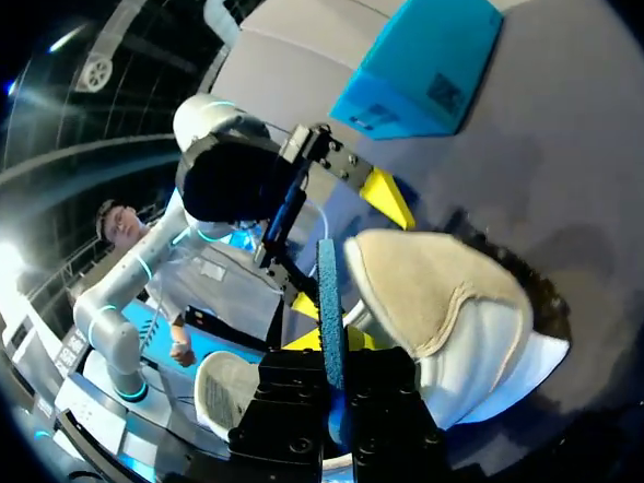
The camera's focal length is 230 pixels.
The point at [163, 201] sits 5.46 m from the camera.
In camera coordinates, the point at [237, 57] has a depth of 1.26 m.
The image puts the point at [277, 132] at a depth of 1.64 m.
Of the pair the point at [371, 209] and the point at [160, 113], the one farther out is the point at [160, 113].
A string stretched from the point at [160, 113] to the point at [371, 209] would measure 6.25 m.
